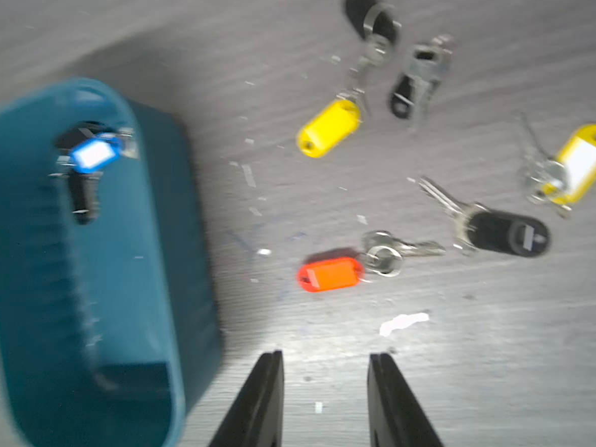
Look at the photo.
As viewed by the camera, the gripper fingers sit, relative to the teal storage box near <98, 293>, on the right.
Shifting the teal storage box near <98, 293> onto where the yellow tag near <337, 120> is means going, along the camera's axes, 0.21 meters to the right, 0.14 meters up and 0.07 meters back.
